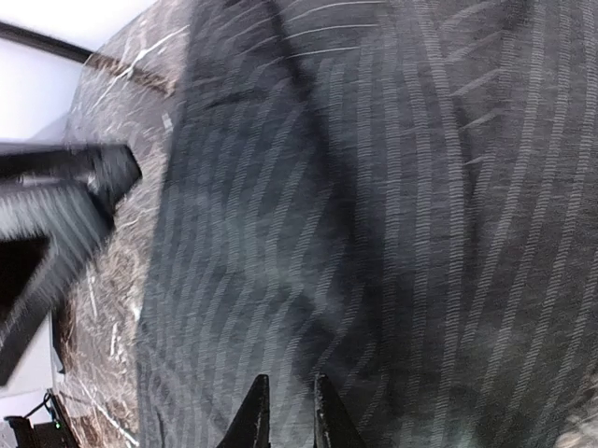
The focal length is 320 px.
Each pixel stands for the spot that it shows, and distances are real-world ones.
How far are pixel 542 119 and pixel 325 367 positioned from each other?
0.121 m

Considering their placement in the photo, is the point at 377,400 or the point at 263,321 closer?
the point at 377,400

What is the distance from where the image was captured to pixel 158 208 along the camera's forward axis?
0.666 feet

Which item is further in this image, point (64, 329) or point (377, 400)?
point (64, 329)

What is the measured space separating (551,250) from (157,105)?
28.6 cm

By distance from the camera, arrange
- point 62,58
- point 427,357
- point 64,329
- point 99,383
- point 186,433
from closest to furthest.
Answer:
point 427,357
point 186,433
point 99,383
point 64,329
point 62,58

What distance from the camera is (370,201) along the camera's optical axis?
0.114 metres

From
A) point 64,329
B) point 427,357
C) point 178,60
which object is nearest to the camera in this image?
point 427,357

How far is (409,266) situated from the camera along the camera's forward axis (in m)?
0.102

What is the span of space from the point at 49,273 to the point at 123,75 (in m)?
0.353

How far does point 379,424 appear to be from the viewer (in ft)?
0.306

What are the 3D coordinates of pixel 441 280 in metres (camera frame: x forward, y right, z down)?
(0.095, 0.049, 0.018)

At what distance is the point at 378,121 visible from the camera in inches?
4.57

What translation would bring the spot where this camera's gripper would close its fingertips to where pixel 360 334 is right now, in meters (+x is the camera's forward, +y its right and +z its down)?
(0.013, 0.024, -0.013)

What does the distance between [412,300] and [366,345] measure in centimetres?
2.3

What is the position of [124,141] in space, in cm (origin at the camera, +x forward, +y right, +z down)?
(28.4, -16.6, -8.3)

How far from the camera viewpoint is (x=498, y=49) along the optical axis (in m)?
0.094

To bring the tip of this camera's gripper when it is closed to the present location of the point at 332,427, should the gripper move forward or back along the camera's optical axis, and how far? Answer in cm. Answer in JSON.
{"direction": "back", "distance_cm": 3.0}

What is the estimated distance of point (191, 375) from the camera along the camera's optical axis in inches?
6.23

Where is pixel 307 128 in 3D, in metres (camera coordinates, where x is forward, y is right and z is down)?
(0.133, 0.007, -0.041)

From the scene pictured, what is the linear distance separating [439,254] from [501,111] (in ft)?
0.187

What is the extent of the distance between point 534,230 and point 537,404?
59 mm

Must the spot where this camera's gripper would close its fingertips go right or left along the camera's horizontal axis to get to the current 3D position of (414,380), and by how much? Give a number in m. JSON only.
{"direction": "right", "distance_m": 0.041}

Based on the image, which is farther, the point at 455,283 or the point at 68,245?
the point at 455,283

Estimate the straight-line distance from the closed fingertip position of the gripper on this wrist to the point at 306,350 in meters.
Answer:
0.022

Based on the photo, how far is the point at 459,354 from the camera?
3.45 inches

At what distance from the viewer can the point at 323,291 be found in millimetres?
116
